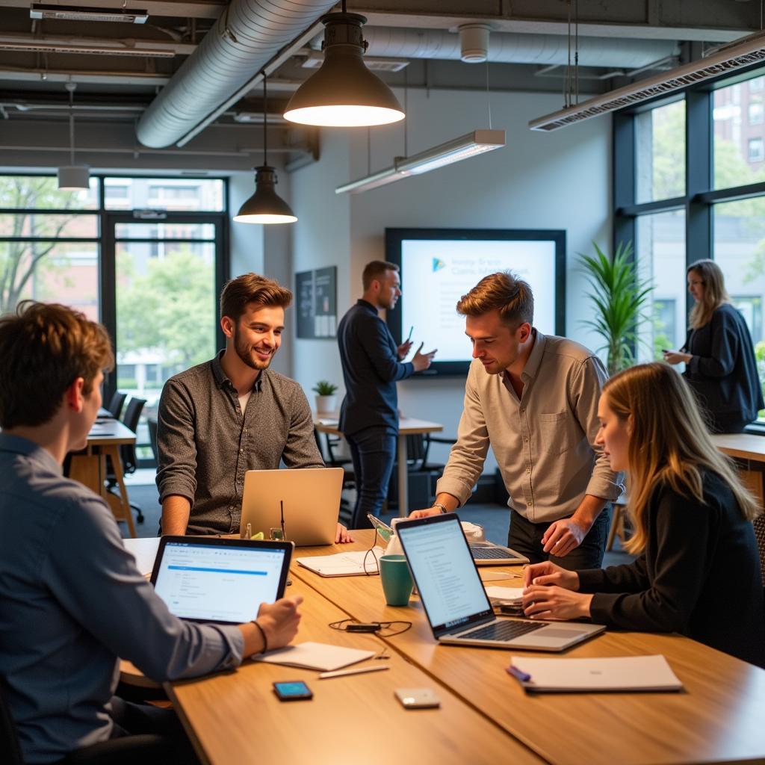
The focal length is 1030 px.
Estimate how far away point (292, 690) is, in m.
1.965
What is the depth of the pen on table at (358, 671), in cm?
209.8
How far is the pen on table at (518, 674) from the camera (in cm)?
201.6
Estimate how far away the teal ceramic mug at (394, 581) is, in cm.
258.4
